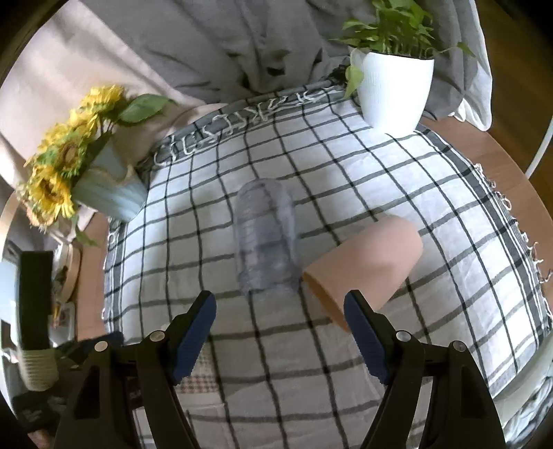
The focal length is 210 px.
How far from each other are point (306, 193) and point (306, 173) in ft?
0.126

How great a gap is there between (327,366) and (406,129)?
0.376 m

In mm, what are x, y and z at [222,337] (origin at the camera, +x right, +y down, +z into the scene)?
(-67, 116, 222)

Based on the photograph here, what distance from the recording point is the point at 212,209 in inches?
12.51

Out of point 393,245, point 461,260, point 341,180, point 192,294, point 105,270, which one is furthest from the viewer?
point 105,270

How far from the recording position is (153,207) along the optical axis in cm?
36.6

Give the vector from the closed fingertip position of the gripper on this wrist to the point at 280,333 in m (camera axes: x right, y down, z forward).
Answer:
(-0.001, 0.065, 0.081)

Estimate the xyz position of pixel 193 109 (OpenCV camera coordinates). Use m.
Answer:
(-0.199, -0.293, 0.396)

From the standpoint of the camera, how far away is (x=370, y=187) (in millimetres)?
266

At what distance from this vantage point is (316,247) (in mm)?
246

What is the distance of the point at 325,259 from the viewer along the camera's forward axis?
174mm

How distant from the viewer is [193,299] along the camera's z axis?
0.827 feet

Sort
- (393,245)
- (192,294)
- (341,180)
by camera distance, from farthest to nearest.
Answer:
(341,180), (192,294), (393,245)

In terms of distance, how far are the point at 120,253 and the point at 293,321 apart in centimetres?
35.6

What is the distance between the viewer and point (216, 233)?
293 mm

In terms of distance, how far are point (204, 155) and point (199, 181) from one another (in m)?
0.078

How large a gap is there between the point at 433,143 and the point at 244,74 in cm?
37.6

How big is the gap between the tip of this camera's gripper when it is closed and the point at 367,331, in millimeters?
64

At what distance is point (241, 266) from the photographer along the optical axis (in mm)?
199

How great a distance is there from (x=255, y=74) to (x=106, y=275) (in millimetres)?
502

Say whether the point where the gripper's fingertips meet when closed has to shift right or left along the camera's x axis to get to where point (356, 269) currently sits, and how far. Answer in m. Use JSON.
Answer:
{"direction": "right", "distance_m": 0.059}

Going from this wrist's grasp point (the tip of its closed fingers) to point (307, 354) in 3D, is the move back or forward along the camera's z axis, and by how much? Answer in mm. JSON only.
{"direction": "forward", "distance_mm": 63}

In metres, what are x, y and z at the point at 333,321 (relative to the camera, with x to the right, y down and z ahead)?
(0.055, 0.086, 0.202)

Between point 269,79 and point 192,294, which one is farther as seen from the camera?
point 269,79

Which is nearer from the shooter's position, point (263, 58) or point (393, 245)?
point (393, 245)

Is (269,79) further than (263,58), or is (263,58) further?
(269,79)

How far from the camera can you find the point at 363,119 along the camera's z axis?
1.112ft
